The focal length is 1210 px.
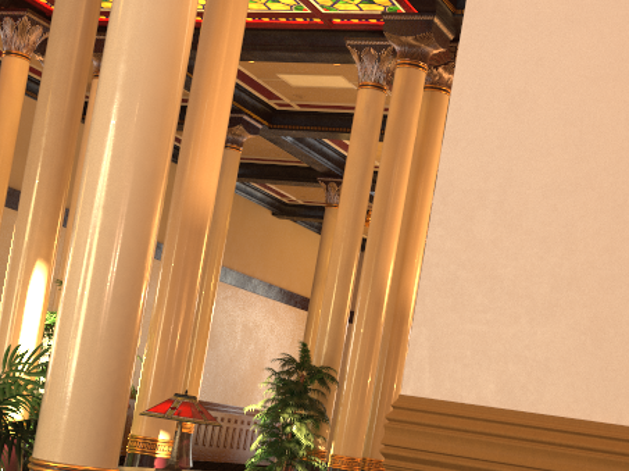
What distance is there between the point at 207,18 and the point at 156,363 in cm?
285

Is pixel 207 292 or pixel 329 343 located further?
pixel 207 292

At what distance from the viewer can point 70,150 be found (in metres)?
9.78

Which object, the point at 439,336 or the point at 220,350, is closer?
the point at 439,336

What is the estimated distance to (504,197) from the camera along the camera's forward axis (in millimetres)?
2887

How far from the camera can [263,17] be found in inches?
617

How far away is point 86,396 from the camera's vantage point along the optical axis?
4939 millimetres

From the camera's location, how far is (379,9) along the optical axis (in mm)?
14762

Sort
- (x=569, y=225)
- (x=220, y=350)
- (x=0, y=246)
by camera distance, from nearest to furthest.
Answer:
1. (x=569, y=225)
2. (x=0, y=246)
3. (x=220, y=350)

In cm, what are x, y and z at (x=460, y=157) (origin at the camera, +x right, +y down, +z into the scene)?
(35, -19, 296)

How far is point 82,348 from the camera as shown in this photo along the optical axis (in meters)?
4.97

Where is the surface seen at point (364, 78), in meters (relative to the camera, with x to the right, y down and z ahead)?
(0.60, -1.88, 15.02)

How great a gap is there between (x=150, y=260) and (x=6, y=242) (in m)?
16.3

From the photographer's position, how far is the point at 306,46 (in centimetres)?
1596

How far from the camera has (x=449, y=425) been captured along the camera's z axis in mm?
2798

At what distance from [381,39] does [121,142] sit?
33.1ft

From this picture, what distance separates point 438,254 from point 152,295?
873 inches

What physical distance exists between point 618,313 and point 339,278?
11.9 meters

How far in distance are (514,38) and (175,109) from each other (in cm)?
252

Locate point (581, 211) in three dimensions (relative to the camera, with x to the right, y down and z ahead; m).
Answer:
(0.62, -0.05, 2.80)

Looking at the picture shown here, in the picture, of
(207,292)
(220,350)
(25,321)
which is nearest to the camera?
(25,321)

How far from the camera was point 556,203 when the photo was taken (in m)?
2.83

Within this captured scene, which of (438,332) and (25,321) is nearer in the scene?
(438,332)
